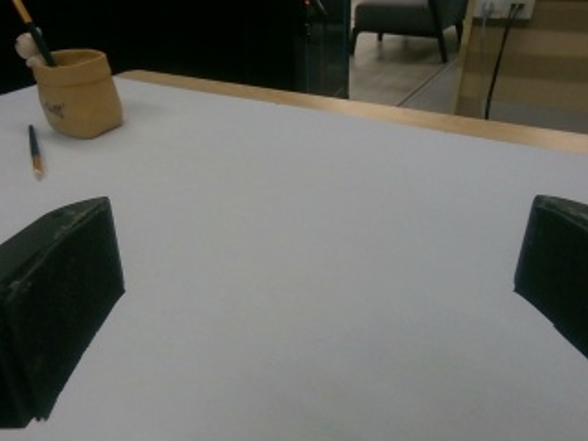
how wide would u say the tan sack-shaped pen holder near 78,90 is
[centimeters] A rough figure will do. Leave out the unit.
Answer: 7
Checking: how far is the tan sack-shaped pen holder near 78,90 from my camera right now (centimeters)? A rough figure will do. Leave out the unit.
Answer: 40
